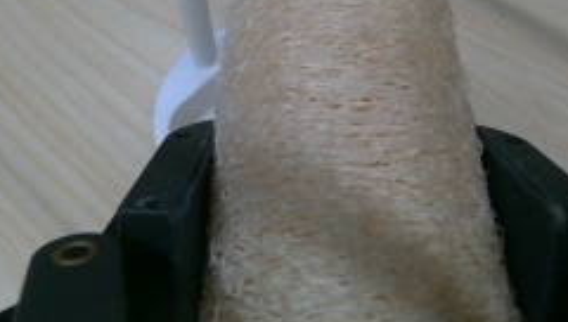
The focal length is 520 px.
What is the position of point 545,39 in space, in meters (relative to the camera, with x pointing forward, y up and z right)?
(0.178, 0.043, 0.093)

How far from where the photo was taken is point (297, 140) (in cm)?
7.3

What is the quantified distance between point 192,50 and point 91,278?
0.10 m

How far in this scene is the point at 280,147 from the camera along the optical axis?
7.4cm

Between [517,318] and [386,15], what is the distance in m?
0.05

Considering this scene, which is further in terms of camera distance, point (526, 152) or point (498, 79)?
point (498, 79)

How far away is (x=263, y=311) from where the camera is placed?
66 millimetres

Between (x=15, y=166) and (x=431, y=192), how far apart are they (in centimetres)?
13.4

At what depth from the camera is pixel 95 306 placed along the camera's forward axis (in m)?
0.06

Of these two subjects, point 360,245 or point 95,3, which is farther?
point 95,3

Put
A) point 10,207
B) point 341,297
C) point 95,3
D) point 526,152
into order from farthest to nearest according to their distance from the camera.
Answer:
point 95,3
point 10,207
point 526,152
point 341,297

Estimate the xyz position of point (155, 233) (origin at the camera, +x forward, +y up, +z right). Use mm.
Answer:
(69, -9, -17)

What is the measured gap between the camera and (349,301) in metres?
0.06

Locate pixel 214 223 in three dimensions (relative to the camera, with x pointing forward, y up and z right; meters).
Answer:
(0.079, -0.009, -0.010)

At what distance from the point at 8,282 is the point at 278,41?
11.0cm

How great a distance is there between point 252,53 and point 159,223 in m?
0.03

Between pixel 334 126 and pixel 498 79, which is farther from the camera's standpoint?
pixel 498 79

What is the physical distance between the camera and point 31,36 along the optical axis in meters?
0.18

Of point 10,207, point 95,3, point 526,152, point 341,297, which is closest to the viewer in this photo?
point 341,297

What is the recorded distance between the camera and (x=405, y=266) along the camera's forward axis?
6.6 centimetres

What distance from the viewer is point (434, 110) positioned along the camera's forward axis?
7.6cm

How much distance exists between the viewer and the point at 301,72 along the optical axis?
3.01 inches
